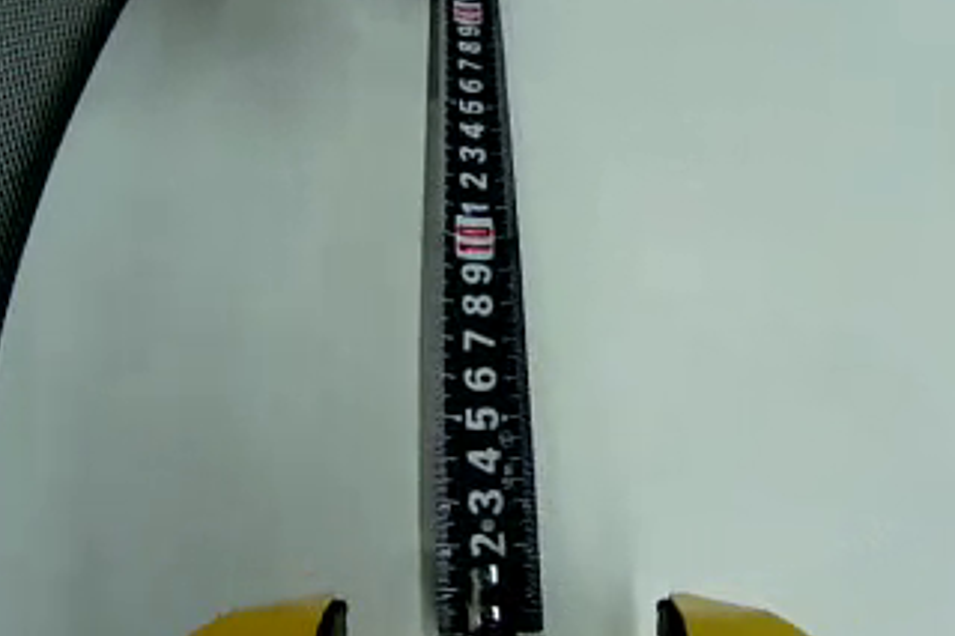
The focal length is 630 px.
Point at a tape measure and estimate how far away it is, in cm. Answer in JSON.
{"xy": [481, 491], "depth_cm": 13.7}
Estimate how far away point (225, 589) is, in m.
0.141
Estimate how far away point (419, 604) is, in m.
0.140
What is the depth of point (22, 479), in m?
0.151
